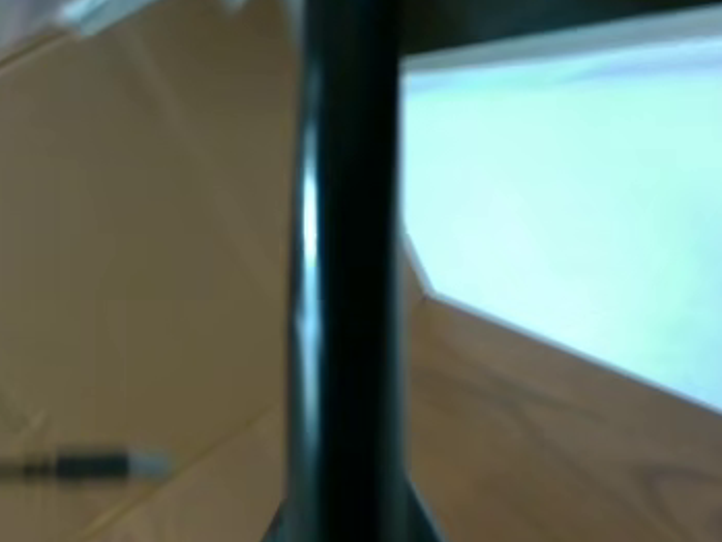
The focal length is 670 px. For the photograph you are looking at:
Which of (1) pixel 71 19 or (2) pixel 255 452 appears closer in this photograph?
(1) pixel 71 19

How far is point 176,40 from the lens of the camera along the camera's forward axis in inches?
32.43

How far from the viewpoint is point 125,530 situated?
0.912 metres

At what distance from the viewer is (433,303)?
1.077m

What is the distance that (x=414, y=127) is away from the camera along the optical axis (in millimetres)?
835

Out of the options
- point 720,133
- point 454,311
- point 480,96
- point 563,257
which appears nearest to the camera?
point 720,133

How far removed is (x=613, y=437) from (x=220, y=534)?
477 millimetres

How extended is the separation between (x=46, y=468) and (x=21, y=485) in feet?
0.124

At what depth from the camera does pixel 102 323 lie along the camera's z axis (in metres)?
0.884

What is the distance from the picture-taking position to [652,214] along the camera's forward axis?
58.2 centimetres

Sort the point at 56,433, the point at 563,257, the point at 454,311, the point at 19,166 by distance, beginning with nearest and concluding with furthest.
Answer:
the point at 563,257 < the point at 19,166 < the point at 56,433 < the point at 454,311

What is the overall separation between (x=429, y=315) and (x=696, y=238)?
0.525 meters

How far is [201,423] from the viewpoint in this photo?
0.984 m

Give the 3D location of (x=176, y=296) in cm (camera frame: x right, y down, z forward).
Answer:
(-25.4, 3.6, 91.9)

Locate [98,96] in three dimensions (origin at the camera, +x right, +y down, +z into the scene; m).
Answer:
(-0.320, -0.213, 0.804)

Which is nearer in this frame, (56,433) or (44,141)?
(44,141)

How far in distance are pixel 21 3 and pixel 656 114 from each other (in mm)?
681

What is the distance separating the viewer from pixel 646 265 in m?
0.629

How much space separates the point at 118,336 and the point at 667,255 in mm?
676

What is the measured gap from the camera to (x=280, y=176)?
3.068 ft

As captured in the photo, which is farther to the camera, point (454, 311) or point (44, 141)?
point (454, 311)

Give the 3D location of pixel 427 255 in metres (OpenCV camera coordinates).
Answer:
(0.100, -0.024, 1.032)

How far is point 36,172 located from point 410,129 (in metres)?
0.463
